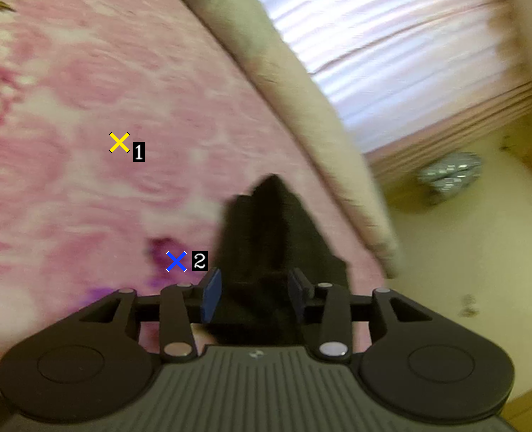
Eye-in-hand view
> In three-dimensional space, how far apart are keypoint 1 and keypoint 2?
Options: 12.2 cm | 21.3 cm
12.2 cm
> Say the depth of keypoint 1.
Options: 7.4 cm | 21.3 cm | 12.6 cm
21.3 cm
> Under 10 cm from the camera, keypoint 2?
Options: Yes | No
No
